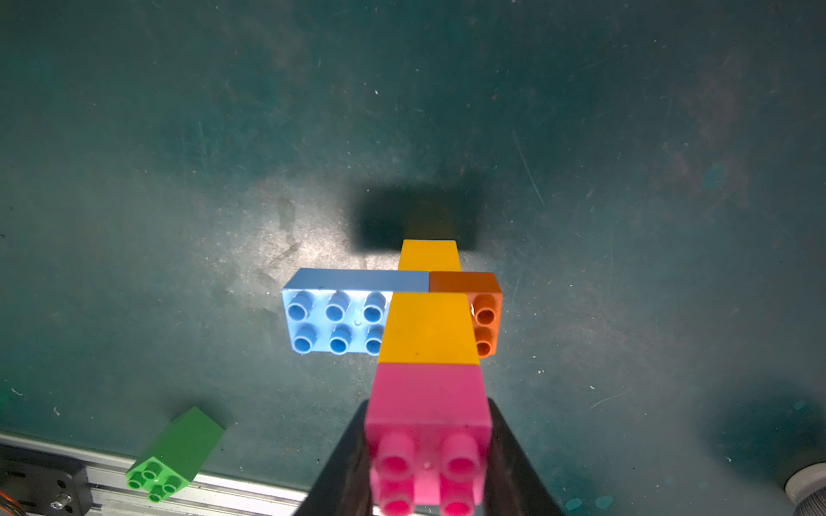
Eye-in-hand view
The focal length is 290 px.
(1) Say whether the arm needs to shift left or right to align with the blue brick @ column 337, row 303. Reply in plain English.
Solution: Going by the photo, left.
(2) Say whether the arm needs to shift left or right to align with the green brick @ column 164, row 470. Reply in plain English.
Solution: Going by the photo, left.
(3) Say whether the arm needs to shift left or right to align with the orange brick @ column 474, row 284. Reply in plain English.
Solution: Going by the photo, right.
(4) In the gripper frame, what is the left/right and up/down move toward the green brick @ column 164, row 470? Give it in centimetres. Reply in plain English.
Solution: The gripper should go 17.6 centimetres left and 12.5 centimetres down.
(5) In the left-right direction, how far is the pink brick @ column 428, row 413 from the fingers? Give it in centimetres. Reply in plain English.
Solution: 0.2 centimetres right, approximately.
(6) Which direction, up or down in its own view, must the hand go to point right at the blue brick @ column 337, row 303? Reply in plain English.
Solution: Move up in the image.
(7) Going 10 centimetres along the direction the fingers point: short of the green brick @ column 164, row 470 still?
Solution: Nope.
